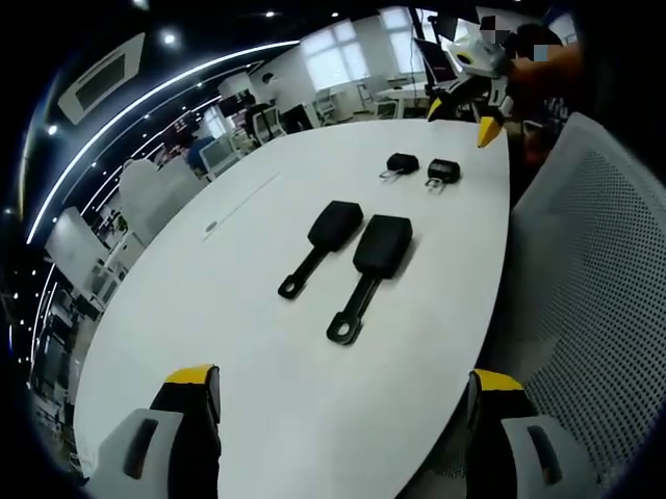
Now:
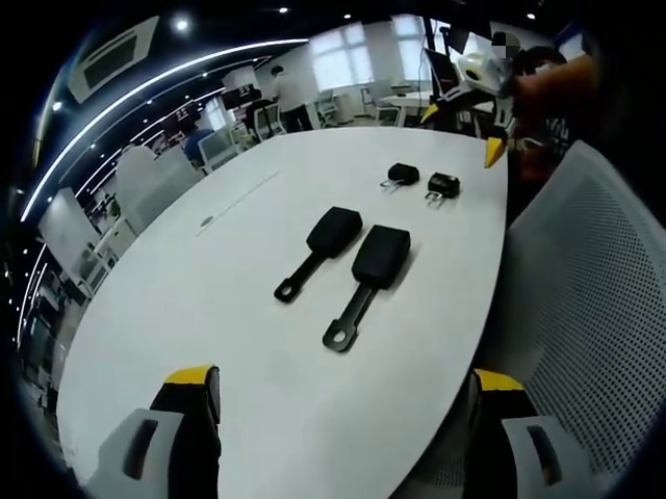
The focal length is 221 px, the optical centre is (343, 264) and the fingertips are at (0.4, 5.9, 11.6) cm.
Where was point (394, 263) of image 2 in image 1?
[396, 252]
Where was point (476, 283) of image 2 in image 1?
[482, 266]
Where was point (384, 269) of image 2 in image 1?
[386, 259]
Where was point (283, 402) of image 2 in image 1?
[288, 400]
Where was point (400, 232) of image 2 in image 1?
[400, 220]
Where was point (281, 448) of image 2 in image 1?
[286, 447]
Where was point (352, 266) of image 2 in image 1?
[353, 258]
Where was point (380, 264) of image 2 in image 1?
[382, 254]
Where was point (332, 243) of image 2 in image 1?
[333, 237]
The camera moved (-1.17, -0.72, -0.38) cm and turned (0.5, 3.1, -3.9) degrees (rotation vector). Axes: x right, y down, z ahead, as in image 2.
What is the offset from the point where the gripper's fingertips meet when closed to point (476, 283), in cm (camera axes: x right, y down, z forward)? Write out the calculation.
Same point in image 1: (482, 266)
Lens distortion: too large to triangulate
Estimated depth: about 21.8 cm
Right of the camera: about 15.1 cm
Down from the camera: about 2.1 cm
Offset = (right, down, depth) - fingertips = (15.1, 2.1, 21.8) - (0.4, 5.9, 11.6) = (14.7, -3.8, 10.2) cm
Between the fingers? no
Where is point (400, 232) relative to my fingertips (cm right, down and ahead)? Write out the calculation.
Same point in image 1: (400, 220)
Lens distortion: too large to triangulate
Estimated depth: about 25.1 cm
Right of the camera: about 6.7 cm
Down from the camera: about -3.8 cm
Offset = (right, down, depth) - fingertips = (6.7, -3.8, 25.1) - (0.4, 5.9, 11.6) = (6.3, -9.7, 13.5) cm
Between the fingers? no
